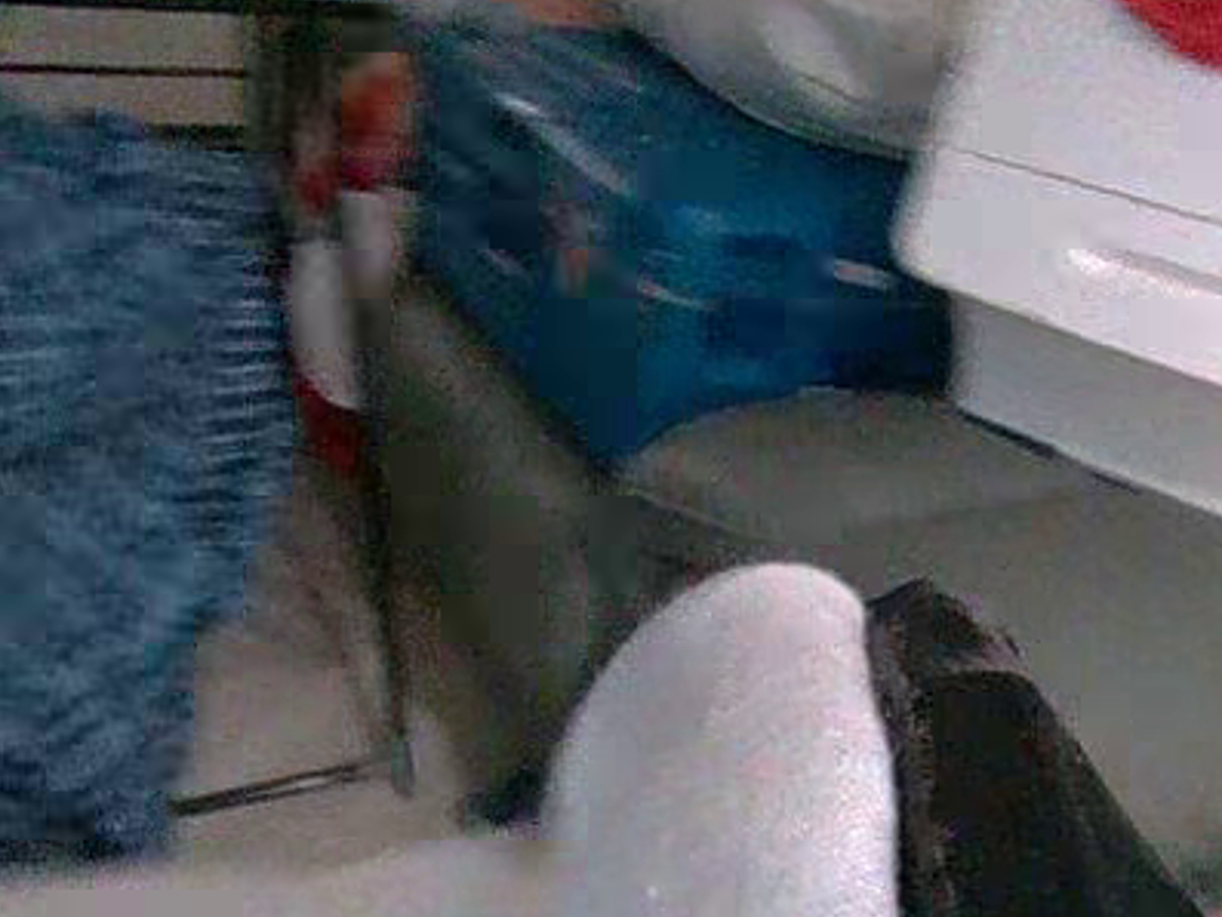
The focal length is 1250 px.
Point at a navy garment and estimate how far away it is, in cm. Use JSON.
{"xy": [20, 456], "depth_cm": 54.0}
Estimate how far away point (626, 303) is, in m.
0.845
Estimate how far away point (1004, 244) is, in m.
0.739
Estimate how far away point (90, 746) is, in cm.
61.0
